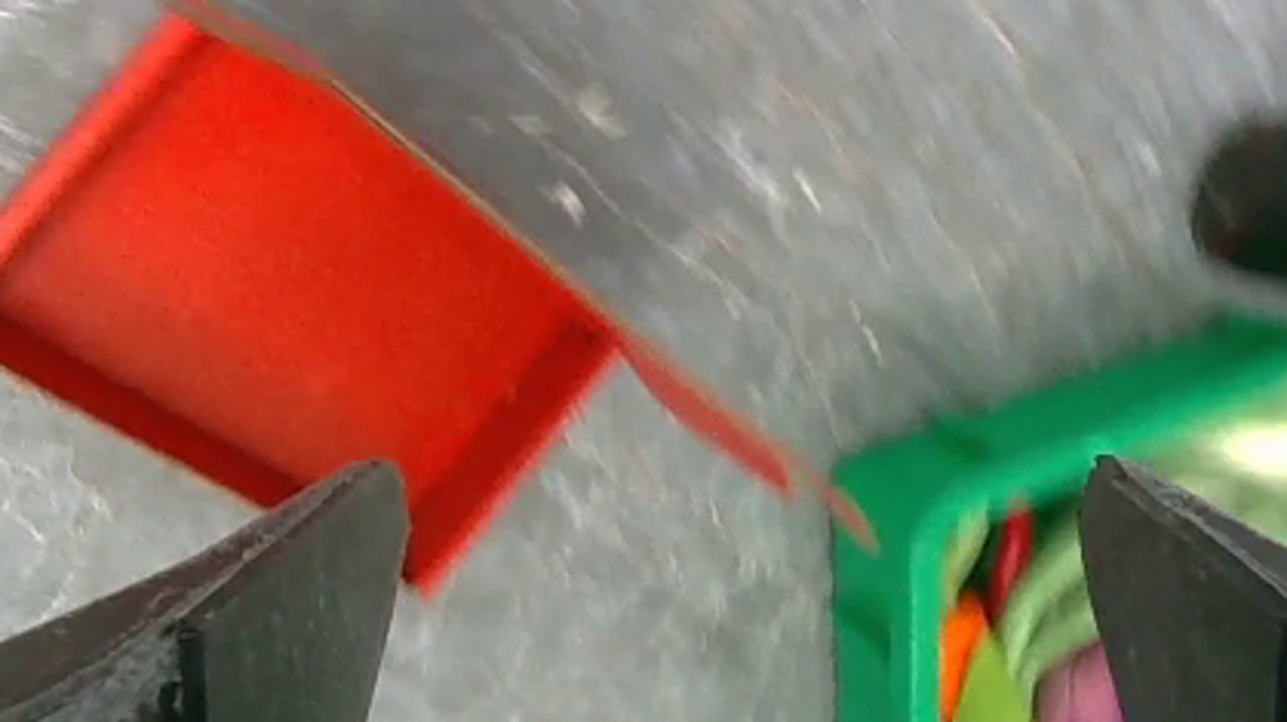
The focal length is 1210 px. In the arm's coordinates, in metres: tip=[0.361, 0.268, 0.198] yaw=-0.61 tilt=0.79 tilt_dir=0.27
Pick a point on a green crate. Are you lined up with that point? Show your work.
Green crate: at (1024, 453)
Where the gripper would land if lowered straight down: (348, 240)
Offset right in the image ≈ 0.181 m
Offset up in the image ≈ -0.080 m
Image right, in the arm's axes = (cos(yaw), sin(yaw)) = (cos(-0.61), sin(-0.61)) = (0.820, -0.573)
Image up, in the arm's axes = (-sin(yaw), cos(yaw)) = (0.573, 0.820)
Move = offset right × image right + offset up × image up = 0.181 × (0.820, -0.573) + (-0.080) × (0.573, 0.820) = (0.103, -0.169) m
Goal = tip + move = (0.361, 0.268) + (0.103, -0.169) = (0.464, 0.099) m
Distance to move = √(0.103² + (-0.169)²) = 0.198 m
Lined up (within 0.02 m)? 0.198 ≥ 0.02, so no
